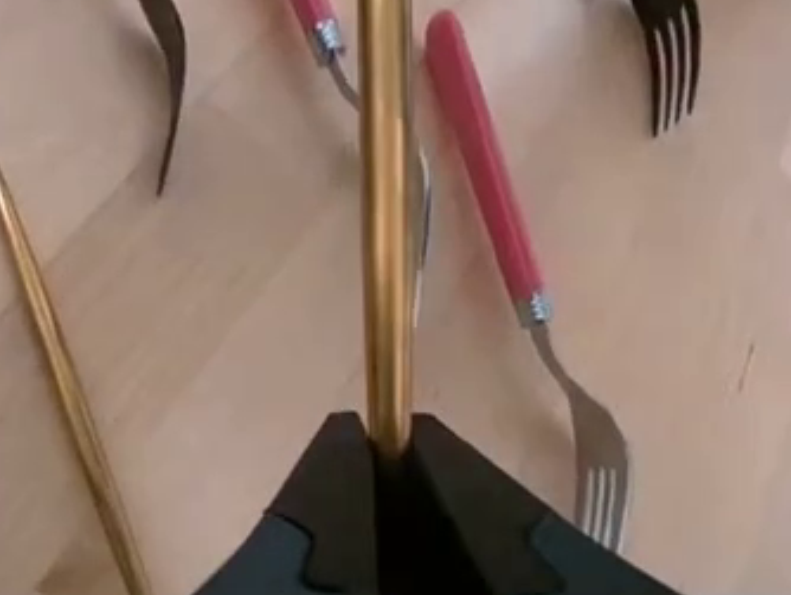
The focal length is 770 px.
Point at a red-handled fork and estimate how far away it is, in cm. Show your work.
Location: (453, 72)
Endpoints: (446, 13), (622, 541)
Apparent span = sqrt((622 - 446)^2 + (541 - 13)^2) = 557 px
True span: about 17.5 cm
Distance = focal length * true span / apparent span = 770 * 17.5 / 557 = 24.2 cm
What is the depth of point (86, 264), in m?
0.195
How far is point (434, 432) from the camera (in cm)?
9.8
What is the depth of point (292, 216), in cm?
22.2
